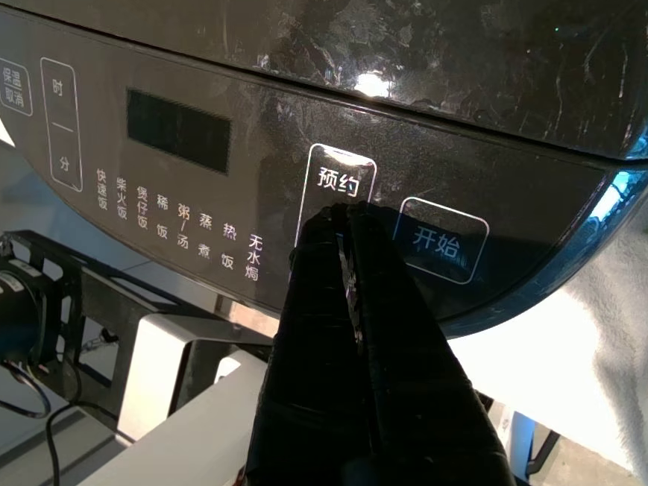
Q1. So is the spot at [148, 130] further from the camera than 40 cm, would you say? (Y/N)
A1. N

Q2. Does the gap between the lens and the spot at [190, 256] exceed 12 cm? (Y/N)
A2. Y

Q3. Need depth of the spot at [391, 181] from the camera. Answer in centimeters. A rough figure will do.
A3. 14 cm

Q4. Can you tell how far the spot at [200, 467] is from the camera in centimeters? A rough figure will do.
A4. 28 cm

